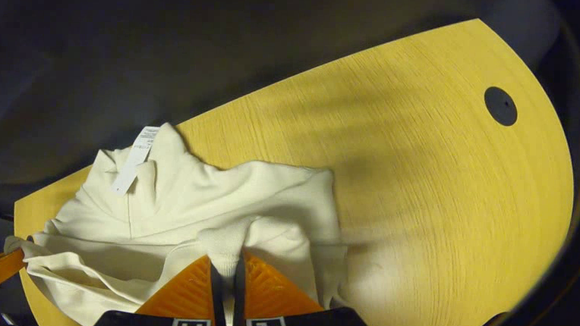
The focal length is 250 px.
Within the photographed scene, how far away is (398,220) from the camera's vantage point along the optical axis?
205 mm

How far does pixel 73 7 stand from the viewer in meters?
0.08

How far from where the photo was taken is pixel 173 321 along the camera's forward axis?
2.42 inches

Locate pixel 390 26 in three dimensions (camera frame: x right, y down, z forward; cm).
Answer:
(13.6, -17.8, 23.3)

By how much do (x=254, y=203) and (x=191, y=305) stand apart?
0.490ft

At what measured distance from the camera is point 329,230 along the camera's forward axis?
20.5 cm

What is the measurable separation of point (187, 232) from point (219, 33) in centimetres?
22.3

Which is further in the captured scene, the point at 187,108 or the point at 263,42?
the point at 187,108

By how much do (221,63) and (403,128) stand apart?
20.0cm

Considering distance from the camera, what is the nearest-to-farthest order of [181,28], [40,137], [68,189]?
[181,28]
[40,137]
[68,189]

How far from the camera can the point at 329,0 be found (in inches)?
6.88

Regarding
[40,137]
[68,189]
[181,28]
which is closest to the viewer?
[181,28]

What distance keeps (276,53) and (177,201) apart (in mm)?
209

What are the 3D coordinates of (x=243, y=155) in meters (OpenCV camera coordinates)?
(-0.049, -0.009, 0.253)

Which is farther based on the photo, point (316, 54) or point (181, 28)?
point (316, 54)

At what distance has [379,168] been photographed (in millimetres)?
224

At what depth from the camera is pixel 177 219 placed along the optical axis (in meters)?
0.23

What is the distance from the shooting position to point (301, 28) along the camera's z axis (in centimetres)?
20.3

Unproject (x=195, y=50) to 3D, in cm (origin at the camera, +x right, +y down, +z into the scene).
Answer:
(-8.1, -11.6, 18.5)

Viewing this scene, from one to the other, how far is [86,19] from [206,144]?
19.9cm

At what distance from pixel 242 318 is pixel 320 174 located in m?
0.17

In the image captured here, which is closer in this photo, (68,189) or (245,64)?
(245,64)

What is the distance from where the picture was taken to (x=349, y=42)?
247 millimetres
